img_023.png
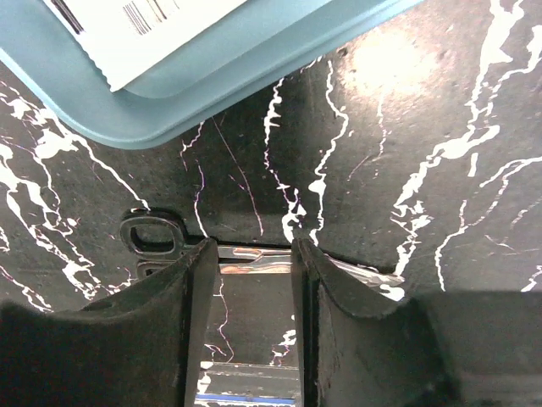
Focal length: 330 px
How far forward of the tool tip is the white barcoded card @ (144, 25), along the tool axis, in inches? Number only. 1.0
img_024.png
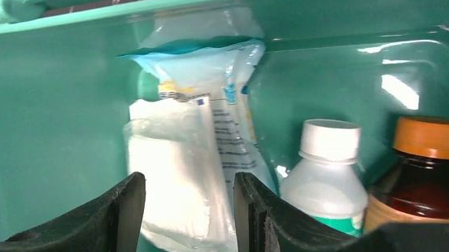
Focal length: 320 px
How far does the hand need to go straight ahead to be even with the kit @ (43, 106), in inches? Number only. 1.6
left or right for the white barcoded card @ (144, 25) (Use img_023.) left
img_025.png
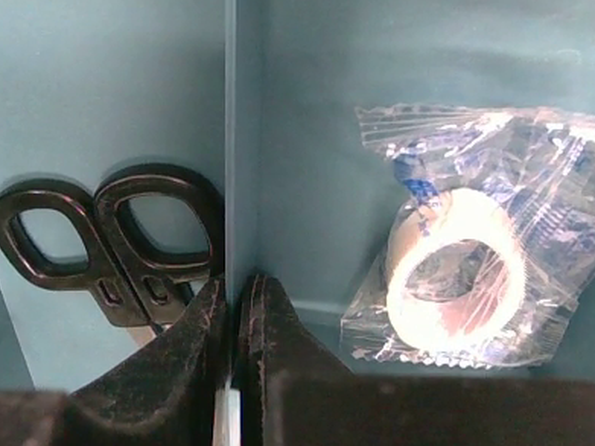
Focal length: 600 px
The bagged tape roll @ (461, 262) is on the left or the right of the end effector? right
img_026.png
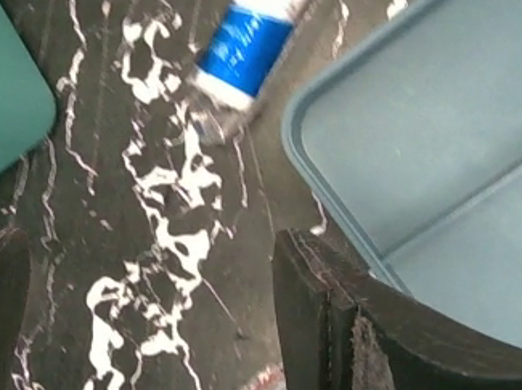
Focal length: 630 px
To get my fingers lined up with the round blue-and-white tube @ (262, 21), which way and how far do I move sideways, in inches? 1.7 right
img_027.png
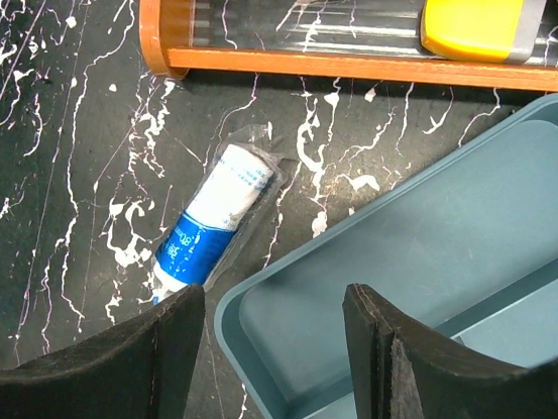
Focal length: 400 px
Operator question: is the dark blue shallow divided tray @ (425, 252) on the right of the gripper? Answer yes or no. Yes
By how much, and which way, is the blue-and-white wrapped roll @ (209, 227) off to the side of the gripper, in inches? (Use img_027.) 1.4 left
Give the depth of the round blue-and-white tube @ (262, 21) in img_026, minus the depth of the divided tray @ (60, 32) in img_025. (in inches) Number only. 5.8
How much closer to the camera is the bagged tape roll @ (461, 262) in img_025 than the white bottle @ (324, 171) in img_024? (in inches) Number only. 1.0
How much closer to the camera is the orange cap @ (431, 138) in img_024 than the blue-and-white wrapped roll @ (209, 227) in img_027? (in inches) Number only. 2.4
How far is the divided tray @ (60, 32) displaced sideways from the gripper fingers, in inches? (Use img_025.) 1.4 left
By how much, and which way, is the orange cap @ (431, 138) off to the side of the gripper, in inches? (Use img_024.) 4.3 right
